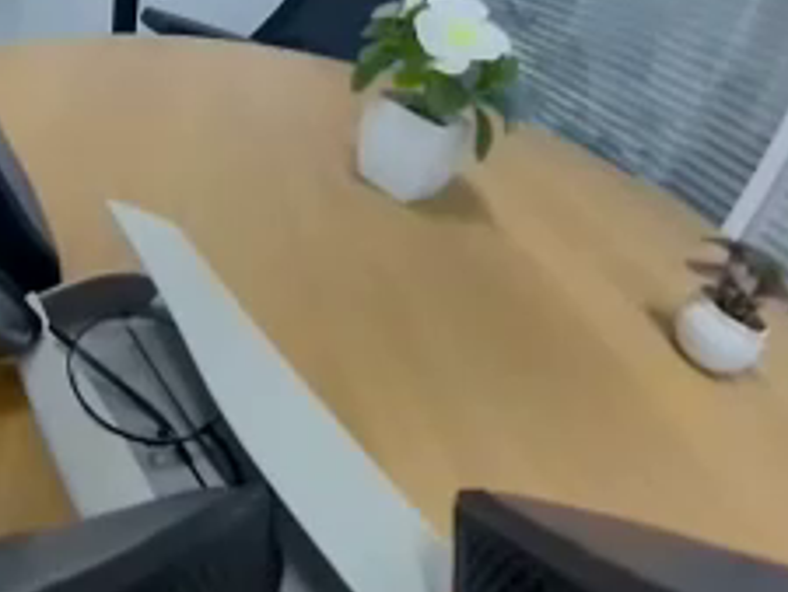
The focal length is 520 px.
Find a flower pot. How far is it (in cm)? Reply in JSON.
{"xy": [408, 155], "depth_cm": 37.5}
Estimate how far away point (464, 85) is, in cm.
34.0
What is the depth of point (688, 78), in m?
0.786
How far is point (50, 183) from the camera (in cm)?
26.9
